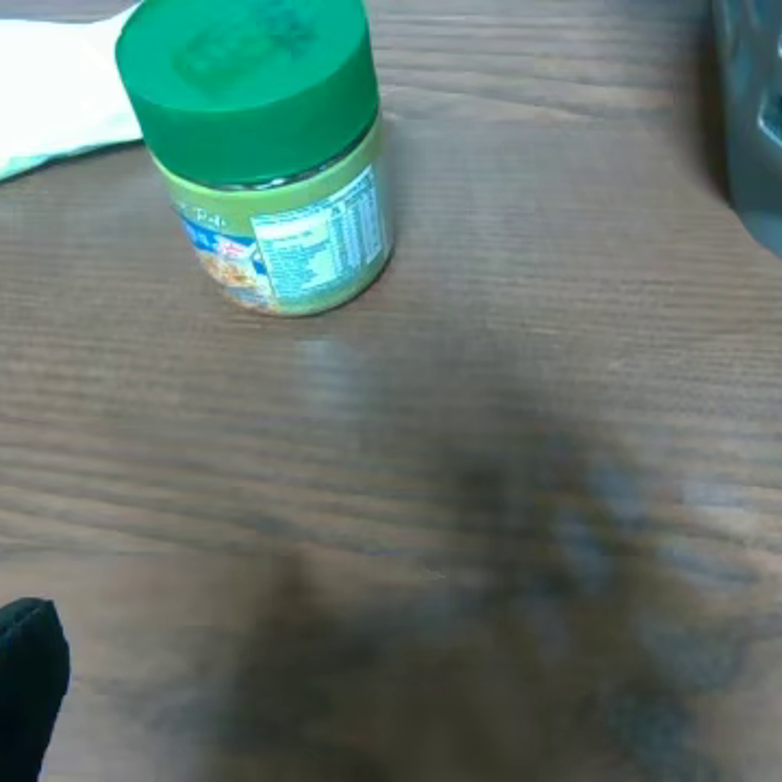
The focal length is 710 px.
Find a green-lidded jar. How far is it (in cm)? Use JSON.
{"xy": [248, 72], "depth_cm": 17.5}
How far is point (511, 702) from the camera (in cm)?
17.1
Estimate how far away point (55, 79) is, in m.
0.272
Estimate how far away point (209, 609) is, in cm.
18.8
